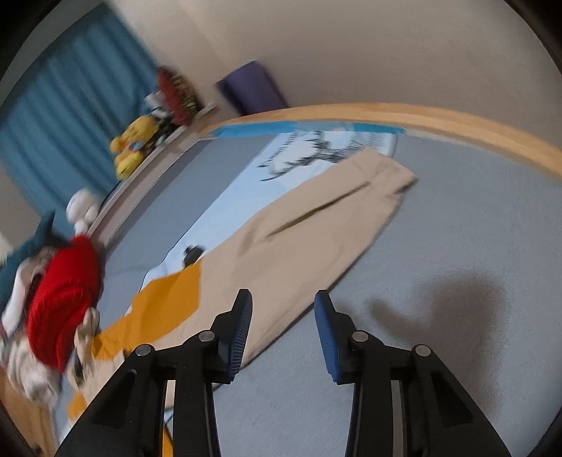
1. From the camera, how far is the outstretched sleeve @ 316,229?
26.7 cm
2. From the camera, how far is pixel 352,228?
23.9 cm
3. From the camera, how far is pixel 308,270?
23.2 cm
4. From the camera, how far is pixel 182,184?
69.9 cm
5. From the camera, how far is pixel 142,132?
89.8 cm
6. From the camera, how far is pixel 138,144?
92.7 cm
